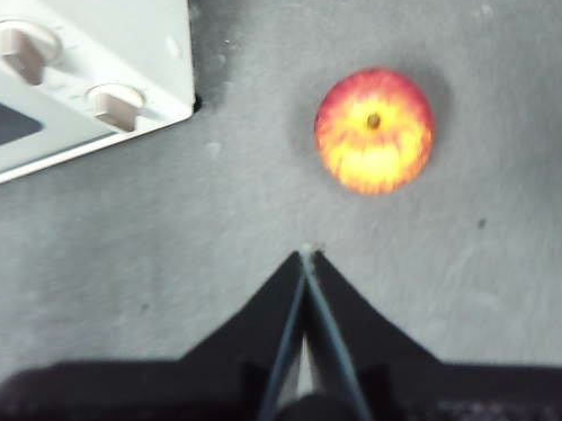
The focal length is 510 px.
To line up with the apple near (x=375, y=131), the gripper must shift right.
Only counting the approach direction, the apple near (x=375, y=131) is forward of the fingertip plane by 16.8 centimetres.
